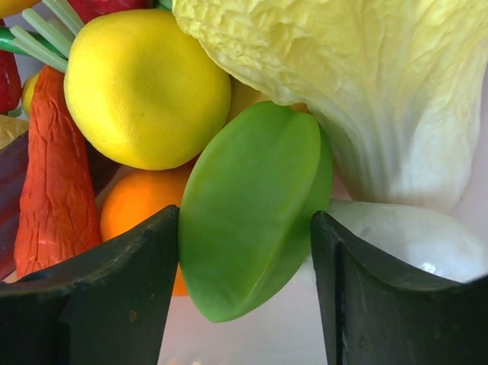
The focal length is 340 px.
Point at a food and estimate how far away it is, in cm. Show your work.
Pixel: (261, 176)
Edge pixels: (208, 319), (290, 108)
Size in pixels = √((290 - 208)² + (319 - 108)²) = 226 px
Real size ≈ 8.8 cm
Distance = focal length · real size / size in pixels = 340 · 8.8 / 226 = 13.2 cm
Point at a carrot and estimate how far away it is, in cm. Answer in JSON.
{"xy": [58, 232], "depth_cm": 15.5}
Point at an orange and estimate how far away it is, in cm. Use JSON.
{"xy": [149, 190], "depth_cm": 17.2}
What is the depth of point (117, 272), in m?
0.081
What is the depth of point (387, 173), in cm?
14.6
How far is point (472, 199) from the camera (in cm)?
16.4
